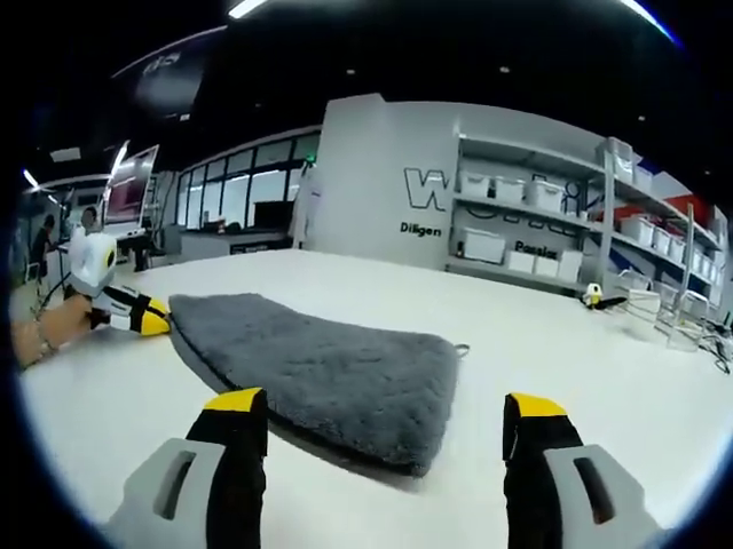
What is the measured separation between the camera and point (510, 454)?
73mm

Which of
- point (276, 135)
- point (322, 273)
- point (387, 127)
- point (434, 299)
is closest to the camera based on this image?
point (434, 299)

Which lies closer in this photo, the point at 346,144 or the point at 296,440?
the point at 296,440

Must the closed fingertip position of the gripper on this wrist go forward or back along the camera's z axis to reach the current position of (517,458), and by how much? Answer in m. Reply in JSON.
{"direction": "back", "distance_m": 0.059}

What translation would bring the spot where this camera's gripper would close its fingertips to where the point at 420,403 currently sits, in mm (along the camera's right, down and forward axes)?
(19, 33, 37)

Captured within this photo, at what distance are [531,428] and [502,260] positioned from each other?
229.4cm

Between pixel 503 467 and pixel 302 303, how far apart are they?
0.40 metres

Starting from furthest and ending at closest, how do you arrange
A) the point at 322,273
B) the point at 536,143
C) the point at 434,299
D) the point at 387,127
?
1. the point at 387,127
2. the point at 536,143
3. the point at 322,273
4. the point at 434,299

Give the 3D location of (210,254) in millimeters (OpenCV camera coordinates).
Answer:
(-1771, -320, 2062)

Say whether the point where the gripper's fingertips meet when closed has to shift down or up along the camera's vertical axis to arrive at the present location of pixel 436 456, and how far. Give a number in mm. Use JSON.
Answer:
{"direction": "down", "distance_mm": 71}

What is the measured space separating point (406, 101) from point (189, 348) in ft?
10.42

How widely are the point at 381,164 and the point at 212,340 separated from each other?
277.7 centimetres

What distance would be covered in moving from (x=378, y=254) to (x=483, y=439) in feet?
8.81

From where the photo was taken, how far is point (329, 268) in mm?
773

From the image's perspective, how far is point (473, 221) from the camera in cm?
238.1

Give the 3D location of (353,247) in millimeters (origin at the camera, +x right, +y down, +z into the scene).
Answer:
(-317, -448, 2857)

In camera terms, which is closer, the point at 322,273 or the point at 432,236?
the point at 322,273

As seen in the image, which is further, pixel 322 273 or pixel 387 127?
pixel 387 127

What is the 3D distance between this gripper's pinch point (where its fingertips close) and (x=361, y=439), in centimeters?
5.2

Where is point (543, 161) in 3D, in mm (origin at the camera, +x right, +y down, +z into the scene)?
(1575, -1191, 1715)

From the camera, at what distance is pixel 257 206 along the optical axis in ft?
12.18

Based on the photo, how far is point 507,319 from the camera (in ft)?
1.50

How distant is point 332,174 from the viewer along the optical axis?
2.69 m

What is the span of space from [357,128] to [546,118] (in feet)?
7.66

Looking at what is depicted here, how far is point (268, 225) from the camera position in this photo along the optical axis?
3.68 metres

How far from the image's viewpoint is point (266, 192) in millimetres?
3793

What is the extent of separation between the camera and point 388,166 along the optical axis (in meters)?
2.55
